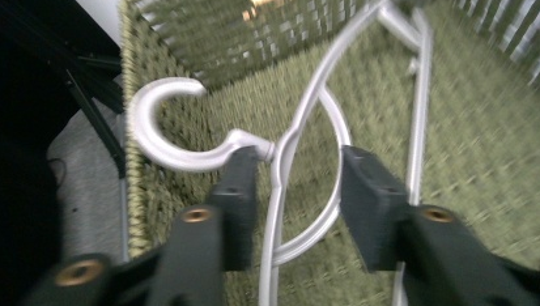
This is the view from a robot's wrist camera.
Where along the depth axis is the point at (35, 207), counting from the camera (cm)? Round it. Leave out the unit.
96
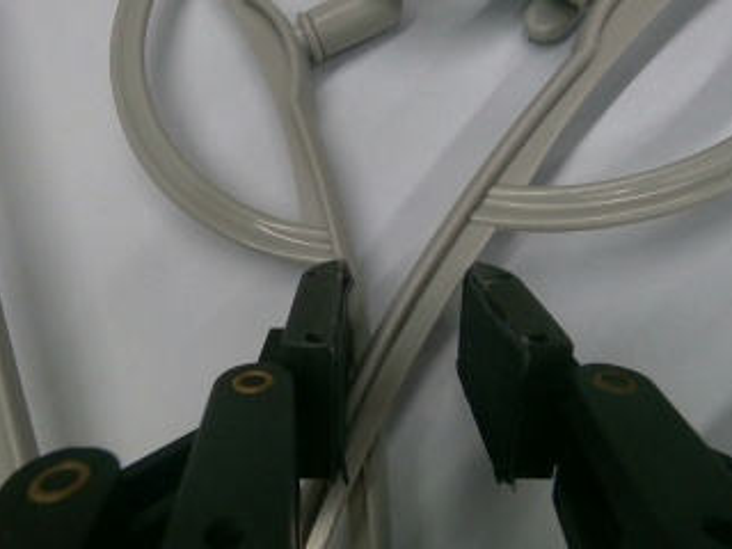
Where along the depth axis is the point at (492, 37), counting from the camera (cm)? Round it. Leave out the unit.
13
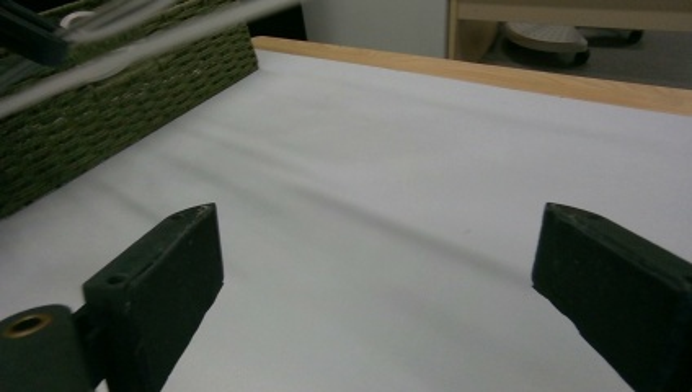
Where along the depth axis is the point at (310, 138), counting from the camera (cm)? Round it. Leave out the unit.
39
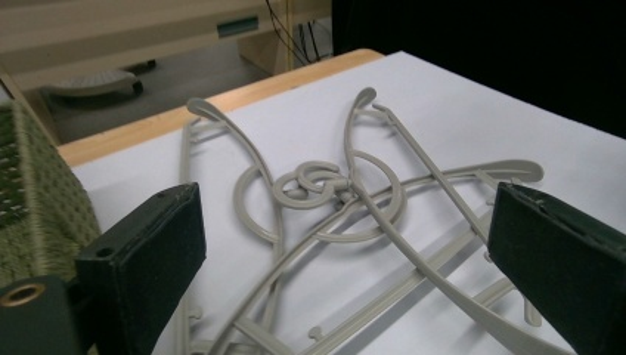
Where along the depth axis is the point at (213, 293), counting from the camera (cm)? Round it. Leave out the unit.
28
